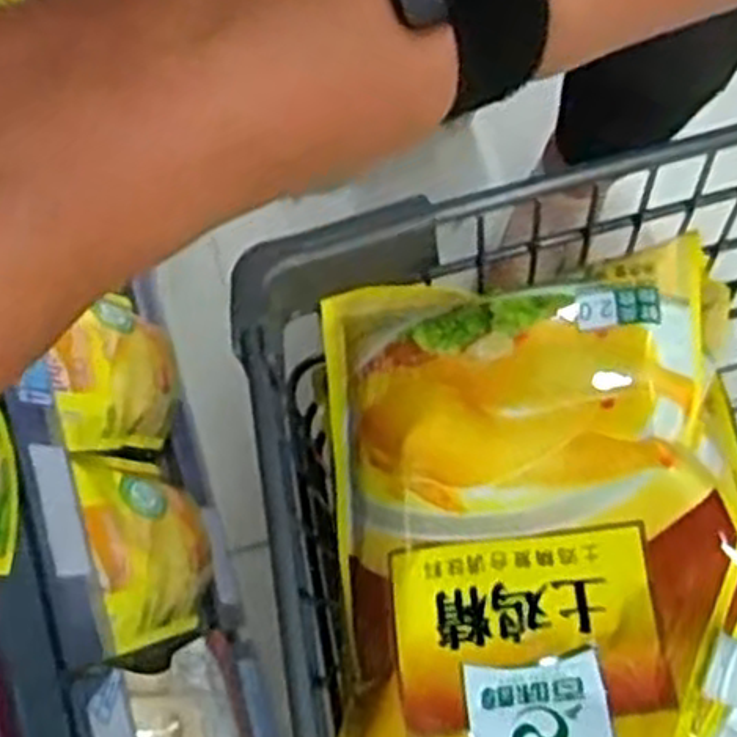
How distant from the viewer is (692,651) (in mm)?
337

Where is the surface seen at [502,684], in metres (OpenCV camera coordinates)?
(0.044, 0.105, 0.353)

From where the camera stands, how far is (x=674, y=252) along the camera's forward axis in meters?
0.393

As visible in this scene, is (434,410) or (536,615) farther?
(434,410)

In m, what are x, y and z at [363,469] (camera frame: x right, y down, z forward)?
(-0.002, 0.038, 0.405)

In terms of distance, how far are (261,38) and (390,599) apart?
0.786ft

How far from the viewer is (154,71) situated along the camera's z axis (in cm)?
17.9

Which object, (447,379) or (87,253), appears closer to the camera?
(87,253)

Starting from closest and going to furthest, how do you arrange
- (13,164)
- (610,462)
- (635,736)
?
(13,164) → (635,736) → (610,462)

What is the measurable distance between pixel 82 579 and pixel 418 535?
358mm

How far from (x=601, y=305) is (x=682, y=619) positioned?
0.114 metres

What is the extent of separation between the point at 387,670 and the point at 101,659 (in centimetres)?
34.3

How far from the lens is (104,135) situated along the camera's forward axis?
0.580 ft

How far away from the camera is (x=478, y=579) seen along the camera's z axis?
0.365 meters

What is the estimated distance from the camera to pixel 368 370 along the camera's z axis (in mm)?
420

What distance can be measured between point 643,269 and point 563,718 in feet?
0.531

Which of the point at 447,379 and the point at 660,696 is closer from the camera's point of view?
the point at 660,696

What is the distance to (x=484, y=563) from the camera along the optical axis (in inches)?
14.43

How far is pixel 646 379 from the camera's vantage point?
373mm

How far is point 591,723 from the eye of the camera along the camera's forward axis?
0.342 meters

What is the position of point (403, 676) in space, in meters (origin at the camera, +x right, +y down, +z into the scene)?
(0.012, 0.105, 0.363)

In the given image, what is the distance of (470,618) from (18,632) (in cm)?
37.2

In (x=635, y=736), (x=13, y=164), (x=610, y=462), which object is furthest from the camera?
(x=610, y=462)
